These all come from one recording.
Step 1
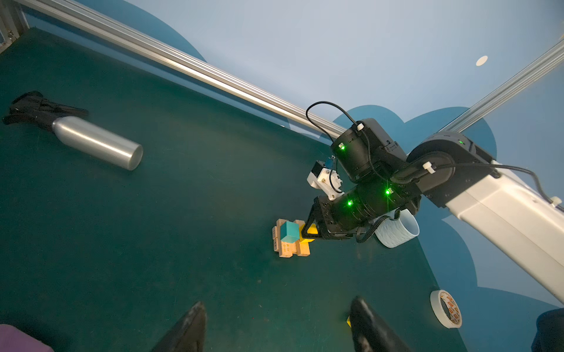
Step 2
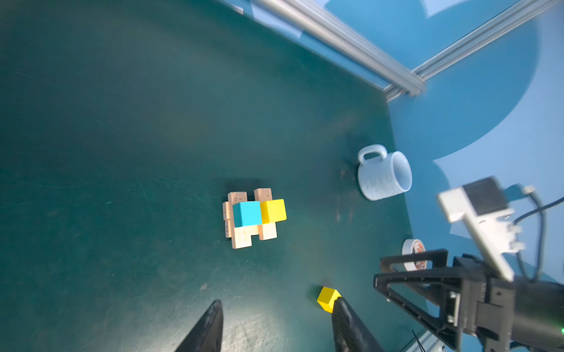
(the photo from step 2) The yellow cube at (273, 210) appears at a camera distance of 275 mm.
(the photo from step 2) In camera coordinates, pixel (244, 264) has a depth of 300 mm.
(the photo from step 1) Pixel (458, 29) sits 484 mm from the camera.
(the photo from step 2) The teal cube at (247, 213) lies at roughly 255 mm from the camera.
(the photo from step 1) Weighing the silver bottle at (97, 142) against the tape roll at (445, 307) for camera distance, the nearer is the silver bottle.
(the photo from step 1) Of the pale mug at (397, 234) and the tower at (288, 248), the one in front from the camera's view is the tower.
